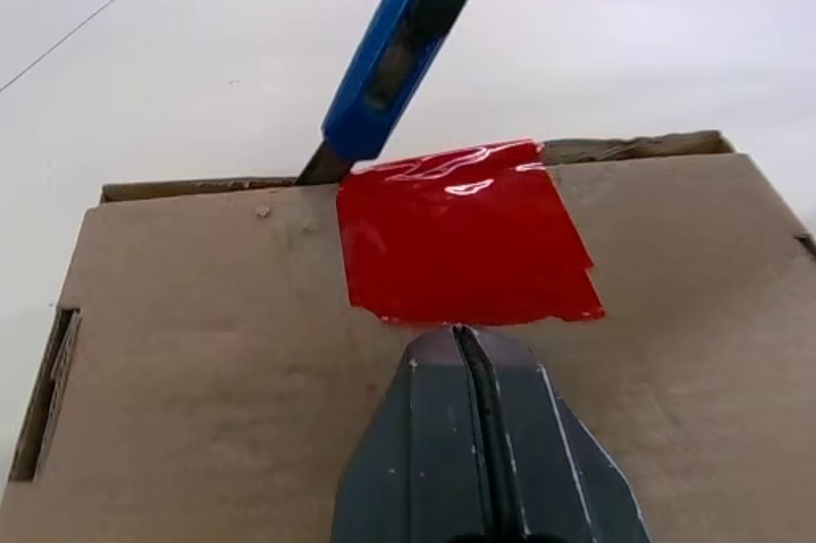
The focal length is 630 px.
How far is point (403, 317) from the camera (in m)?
0.109
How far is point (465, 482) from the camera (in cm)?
6.1
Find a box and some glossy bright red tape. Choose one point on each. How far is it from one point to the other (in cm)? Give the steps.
Box: pixel (214, 377), depth ≈ 10.1 cm
Glossy bright red tape: pixel (457, 236), depth ≈ 12.0 cm
Difference across the image ≈ 4.7 cm
Depth difference = 12.0 − 10.1 = 1.9 cm
Total distance = √(difference across the image² + depth difference²) = √(4.7² + 1.9²) = 5.1 cm
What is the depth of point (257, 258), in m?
0.118
